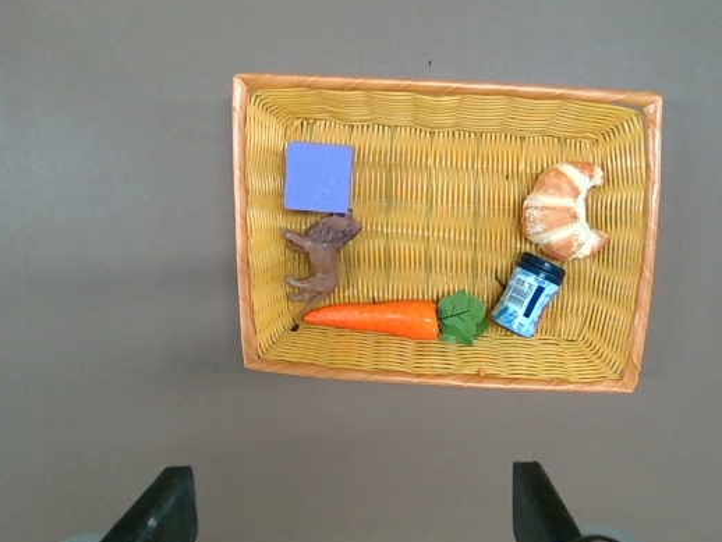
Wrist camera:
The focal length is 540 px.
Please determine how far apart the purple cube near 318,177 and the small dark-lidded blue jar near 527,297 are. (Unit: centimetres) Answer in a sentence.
The distance of the purple cube near 318,177 from the small dark-lidded blue jar near 527,297 is about 23 cm.
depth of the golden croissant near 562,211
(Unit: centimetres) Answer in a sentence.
In this image, the depth of the golden croissant near 562,211 is roughly 50 cm.
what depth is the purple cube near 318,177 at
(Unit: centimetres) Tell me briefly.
The depth of the purple cube near 318,177 is 50 cm.
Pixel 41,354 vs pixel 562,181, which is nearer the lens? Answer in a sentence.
In the comparison between pixel 41,354 and pixel 562,181, the closer to the camera is pixel 562,181.
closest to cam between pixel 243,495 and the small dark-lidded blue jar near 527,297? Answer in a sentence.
Between pixel 243,495 and the small dark-lidded blue jar near 527,297, the one closer to the camera is the small dark-lidded blue jar near 527,297.
